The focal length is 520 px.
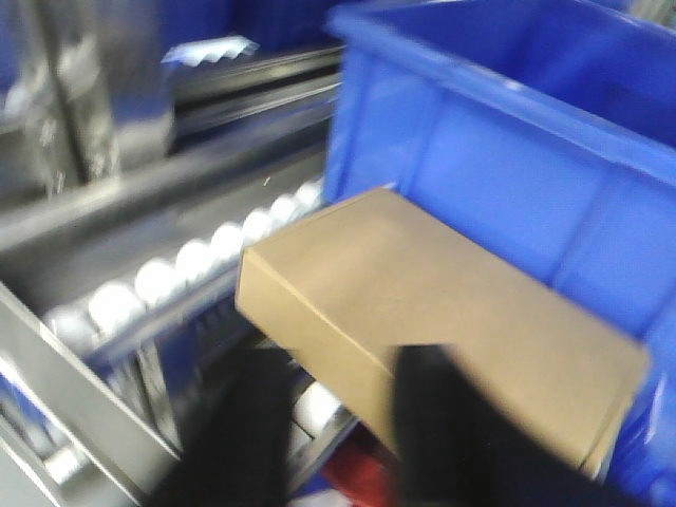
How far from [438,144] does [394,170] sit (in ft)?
0.169

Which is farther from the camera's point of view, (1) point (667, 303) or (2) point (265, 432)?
(1) point (667, 303)

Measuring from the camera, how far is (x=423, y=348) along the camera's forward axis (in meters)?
0.118

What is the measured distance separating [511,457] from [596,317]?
32.5 cm

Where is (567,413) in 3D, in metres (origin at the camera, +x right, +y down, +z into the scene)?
(0.127, 0.098, 0.291)

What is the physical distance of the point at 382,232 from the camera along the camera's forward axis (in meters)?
0.386

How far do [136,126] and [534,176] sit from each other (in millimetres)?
301

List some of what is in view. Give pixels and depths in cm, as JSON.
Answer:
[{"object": "blue plastic bin", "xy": [507, 160], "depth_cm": 36.6}]

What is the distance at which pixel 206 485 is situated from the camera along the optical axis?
2.86 inches

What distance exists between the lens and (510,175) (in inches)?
14.56

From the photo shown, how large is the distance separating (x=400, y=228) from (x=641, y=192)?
158 mm

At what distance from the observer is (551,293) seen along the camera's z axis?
373mm

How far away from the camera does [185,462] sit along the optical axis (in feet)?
0.256

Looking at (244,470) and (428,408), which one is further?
(428,408)

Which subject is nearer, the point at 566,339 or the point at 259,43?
the point at 566,339

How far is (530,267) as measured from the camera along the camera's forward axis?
38.7 centimetres

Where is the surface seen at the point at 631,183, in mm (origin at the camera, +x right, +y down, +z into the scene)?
(177, -32, 317)

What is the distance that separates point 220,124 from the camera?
548mm
